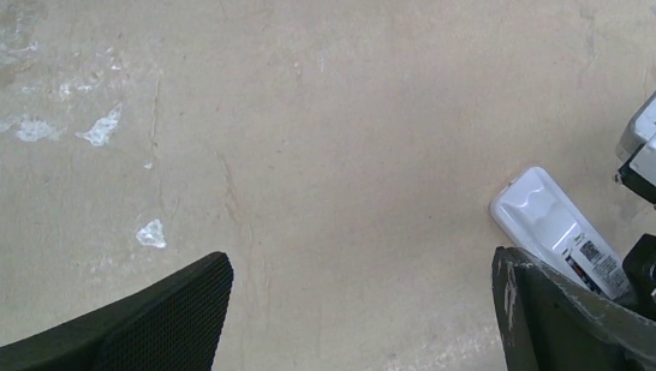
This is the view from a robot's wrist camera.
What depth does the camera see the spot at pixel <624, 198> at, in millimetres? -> About 358 mm from the camera.
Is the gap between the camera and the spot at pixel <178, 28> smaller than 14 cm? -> No
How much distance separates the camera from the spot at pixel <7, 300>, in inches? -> 12.4 in.
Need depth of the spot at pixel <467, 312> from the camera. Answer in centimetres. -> 34.0 cm or so.
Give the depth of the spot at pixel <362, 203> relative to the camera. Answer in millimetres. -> The depth is 339 mm.
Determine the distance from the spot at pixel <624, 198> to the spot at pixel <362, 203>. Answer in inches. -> Straight line: 7.8 in.
